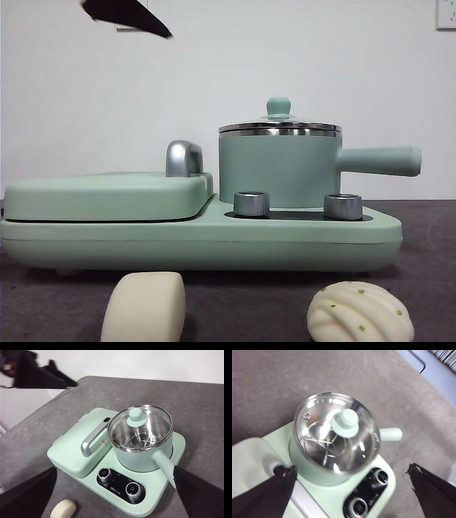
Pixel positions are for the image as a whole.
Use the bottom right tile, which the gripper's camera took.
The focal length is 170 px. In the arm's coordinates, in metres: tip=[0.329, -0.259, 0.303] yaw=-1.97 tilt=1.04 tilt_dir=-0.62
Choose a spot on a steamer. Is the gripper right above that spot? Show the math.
Steamer: pixel (306, 466)
Spot straight below the gripper: (318, 510)
Gap right in the image ≈ -0.026 m
Gap up in the image ≈ 0.064 m
Image right, in the arm's axes = (cos(yaw), sin(yaw)) = (cos(-1.97), sin(-1.97)) = (-0.389, -0.921)
Image up, in the arm's axes = (-sin(yaw), cos(yaw)) = (0.921, -0.389)
Move = gap right × image right + gap up × image up = -0.026 × (-0.389, -0.921) + 0.064 × (0.921, -0.389) = (0.069, -0.001) m
Target = tip + move = (0.329, -0.259) + (0.069, -0.001) = (0.398, -0.260) m
Length of the move = √(0.069² + (-0.001)²) = 0.069 m
Lined up (within 0.02 m)? 0.069 ≥ 0.02, so no
